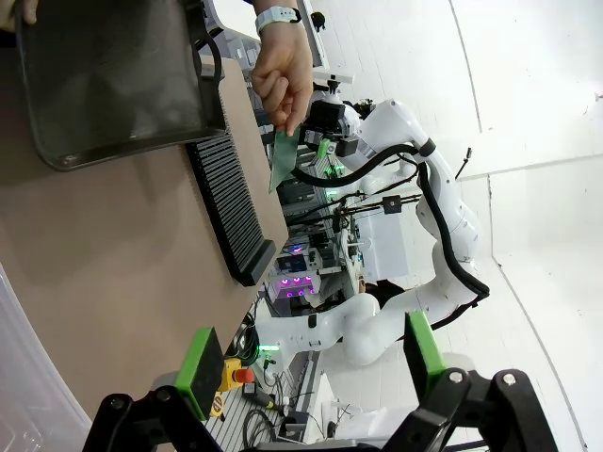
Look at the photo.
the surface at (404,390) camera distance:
10ft
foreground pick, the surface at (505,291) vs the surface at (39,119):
the surface at (39,119)
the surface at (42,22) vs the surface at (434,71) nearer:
the surface at (42,22)
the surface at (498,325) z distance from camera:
11ft
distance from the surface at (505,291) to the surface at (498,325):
2ft
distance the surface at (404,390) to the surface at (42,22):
12ft
